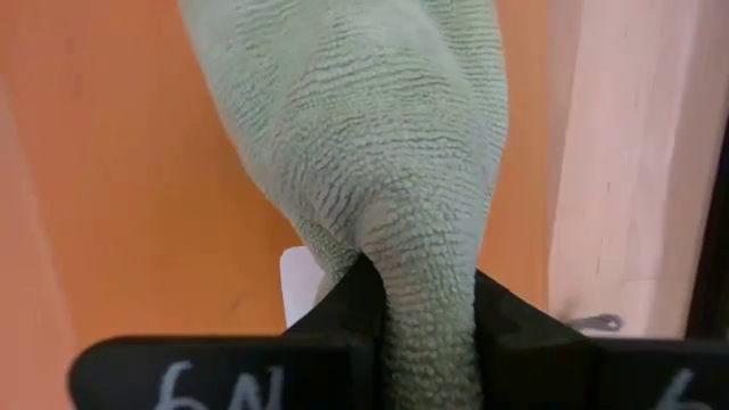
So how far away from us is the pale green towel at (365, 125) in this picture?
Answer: 8.7 cm
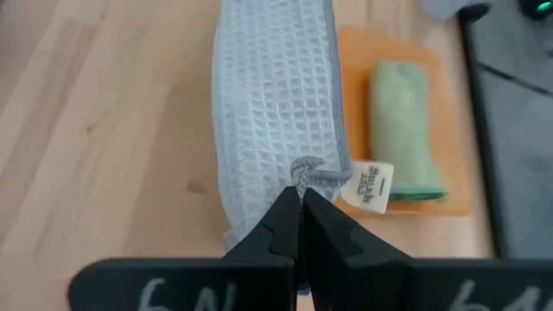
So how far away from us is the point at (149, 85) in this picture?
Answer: 33.2 cm
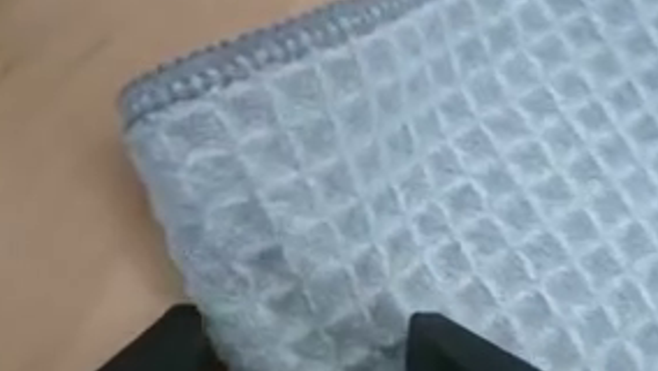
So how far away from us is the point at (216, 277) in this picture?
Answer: 10.4 cm
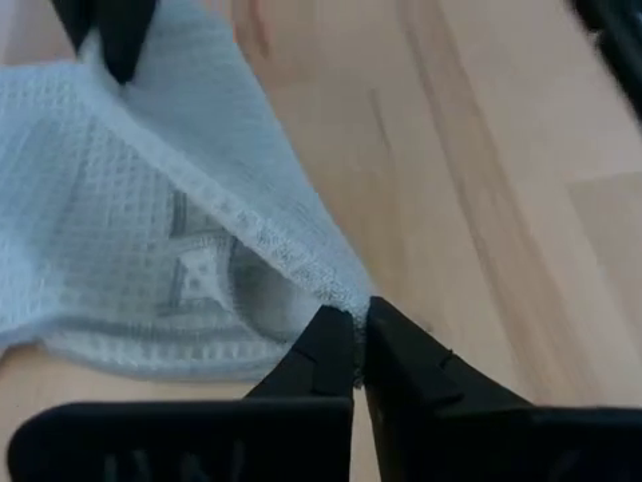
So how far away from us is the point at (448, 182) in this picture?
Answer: 20.6 cm
